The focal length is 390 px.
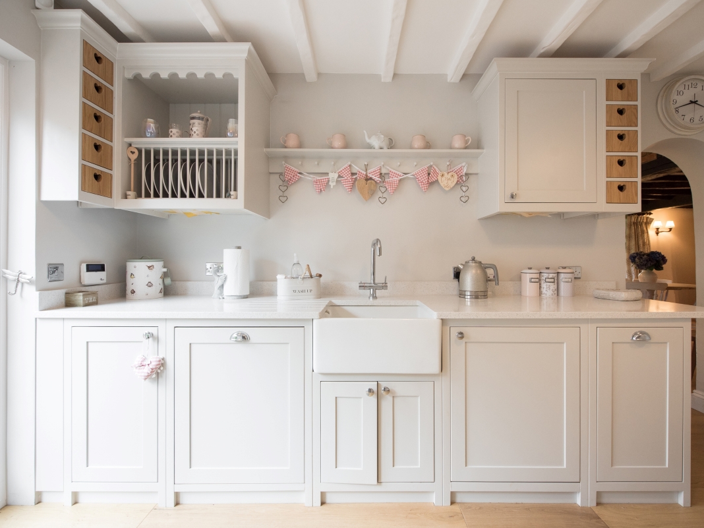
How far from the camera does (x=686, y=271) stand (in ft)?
20.0

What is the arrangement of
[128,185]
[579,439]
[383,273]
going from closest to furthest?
1. [579,439]
2. [128,185]
3. [383,273]

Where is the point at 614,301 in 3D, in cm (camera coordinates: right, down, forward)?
(141, 20, 206)

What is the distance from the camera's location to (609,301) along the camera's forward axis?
2061 millimetres

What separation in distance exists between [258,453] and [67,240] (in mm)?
1388

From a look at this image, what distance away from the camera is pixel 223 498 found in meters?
1.81

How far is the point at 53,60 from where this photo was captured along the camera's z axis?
1793 mm

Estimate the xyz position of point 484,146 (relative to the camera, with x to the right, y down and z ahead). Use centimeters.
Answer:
(80, -71, 234)

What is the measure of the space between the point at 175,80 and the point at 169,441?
1881mm

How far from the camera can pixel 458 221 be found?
2.47 m

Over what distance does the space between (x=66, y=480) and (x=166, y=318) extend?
0.87 metres

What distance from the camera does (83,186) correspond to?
182 cm

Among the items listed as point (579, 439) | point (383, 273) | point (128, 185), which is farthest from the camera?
point (383, 273)

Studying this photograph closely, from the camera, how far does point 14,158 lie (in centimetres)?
177

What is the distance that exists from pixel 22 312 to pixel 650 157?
525 cm

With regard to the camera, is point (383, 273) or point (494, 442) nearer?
point (494, 442)

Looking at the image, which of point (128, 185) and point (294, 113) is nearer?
point (128, 185)

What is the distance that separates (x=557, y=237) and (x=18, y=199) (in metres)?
2.89

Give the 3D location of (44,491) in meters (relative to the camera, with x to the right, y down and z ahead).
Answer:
(-1.40, 1.03, 1.80)

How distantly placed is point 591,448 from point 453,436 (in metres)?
0.63

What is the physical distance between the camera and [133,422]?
1.77 meters

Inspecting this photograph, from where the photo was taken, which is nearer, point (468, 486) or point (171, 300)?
point (468, 486)

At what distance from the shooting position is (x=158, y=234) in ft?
8.22
